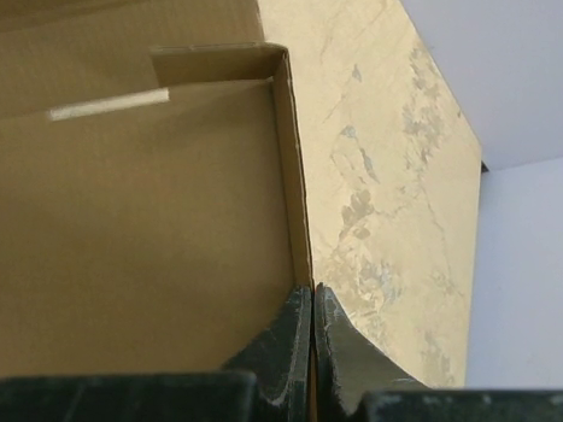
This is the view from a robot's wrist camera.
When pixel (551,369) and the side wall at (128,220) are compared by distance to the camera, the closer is the side wall at (128,220).
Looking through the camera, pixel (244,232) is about 0.173 metres away.
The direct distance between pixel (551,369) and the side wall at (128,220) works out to 0.580 metres.
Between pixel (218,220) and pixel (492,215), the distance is 0.678 metres.
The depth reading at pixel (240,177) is 0.174 metres.
